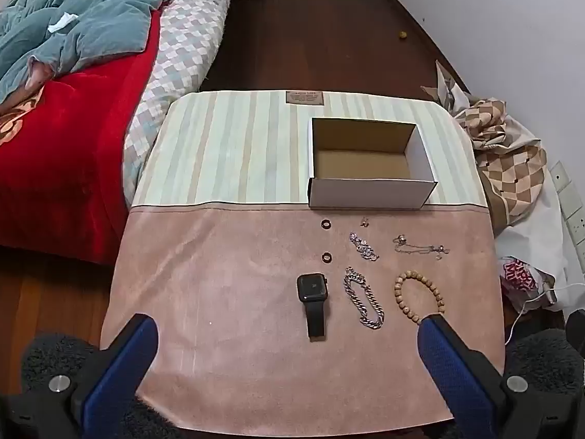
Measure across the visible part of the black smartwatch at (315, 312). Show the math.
Real size ≈ 8.2 cm
Opposite edges: (310, 273), (319, 340)
Apparent size = sqrt((319 - 310)^2 + (340 - 273)^2) = 68 px
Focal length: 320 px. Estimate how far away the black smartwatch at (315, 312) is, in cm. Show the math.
Depth = focal length * real size / apparent size = 320 * 8.2 / 68 = 38.6 cm
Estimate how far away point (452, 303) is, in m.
0.392
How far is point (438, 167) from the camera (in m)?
0.513
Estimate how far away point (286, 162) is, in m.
0.514
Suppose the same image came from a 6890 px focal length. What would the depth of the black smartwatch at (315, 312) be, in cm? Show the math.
Depth = focal length * real size / apparent size = 6890 * 8.2 / 68 = 830.9 cm
